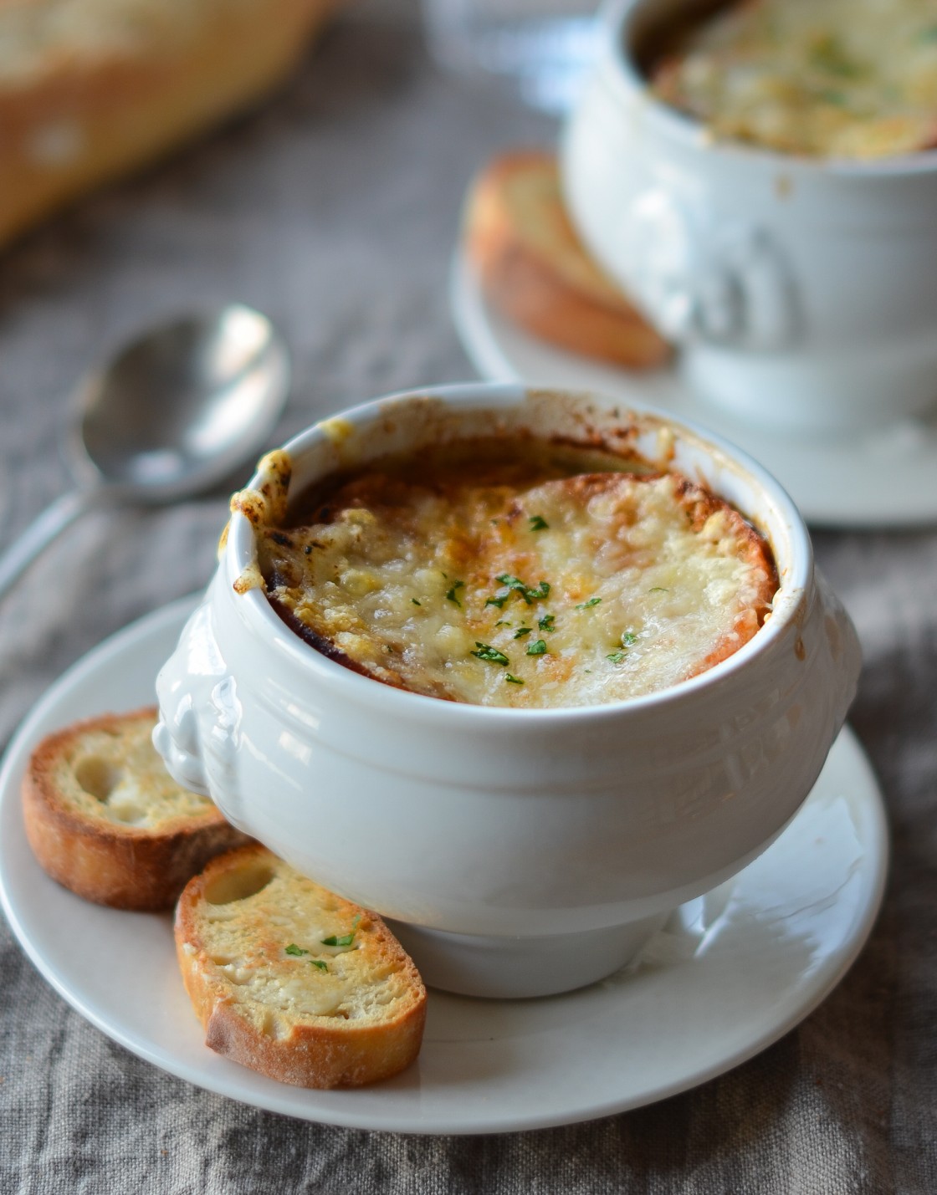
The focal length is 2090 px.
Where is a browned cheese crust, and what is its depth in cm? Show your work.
Pixel: (520, 581)
Opposite edges: (262, 570), (775, 588)
Apparent size = √((775 - 262)² + (588 - 570)²) = 513 px
Physical size ≈ 9.6 cm
Depth = focal length · physical size / apparent size = 2090 · 9.6 / 513 = 39.1 cm
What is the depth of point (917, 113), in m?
0.557
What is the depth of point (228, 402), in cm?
58.0
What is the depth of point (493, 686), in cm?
37.2
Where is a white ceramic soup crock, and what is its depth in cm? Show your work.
Pixel: (494, 779)
Opposite edges: (159, 741), (838, 727)
Apparent size = √((838 - 159)² + (741 - 727)²) = 679 px
Physical size ≈ 11.8 cm
Depth = focal length · physical size / apparent size = 2090 · 11.8 / 679 = 36.3 cm
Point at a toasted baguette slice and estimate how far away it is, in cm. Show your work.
Pixel: (295, 977)
Opposite edges: (186, 888), (407, 1064)
Apparent size = √((407 - 186)² + (1064 - 888)²) = 283 px
Physical size ≈ 5.2 cm
Depth = focal length · physical size / apparent size = 2090 · 5.2 / 283 = 38.4 cm
